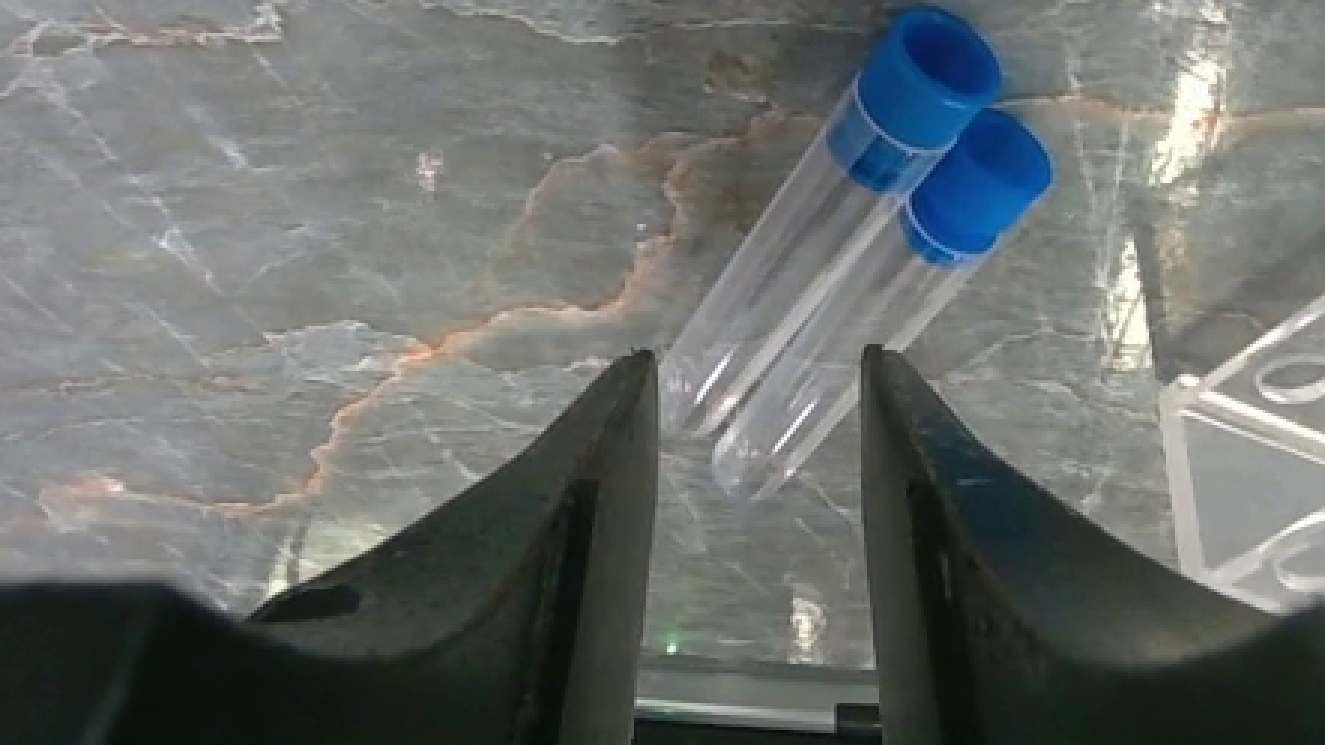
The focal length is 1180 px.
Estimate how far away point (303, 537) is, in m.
0.24
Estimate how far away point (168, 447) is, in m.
0.22
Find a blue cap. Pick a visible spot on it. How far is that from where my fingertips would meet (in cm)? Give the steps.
Where the fingertips would meet: pixel (757, 375), depth ≈ 14.9 cm
Blue cap: pixel (997, 172), depth ≈ 13.0 cm
Ahead = object depth - fingertip depth = 13.0 - 14.9 = -1.9 cm
Right of the fingertips ≈ 2.7 cm
Down from the fingertips ≈ -2.5 cm
Distance = √(ahead² + right² + down²) = √((-1.9)² + 2.7² + (-2.5)²) = 4.1 cm
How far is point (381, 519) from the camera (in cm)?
23.4
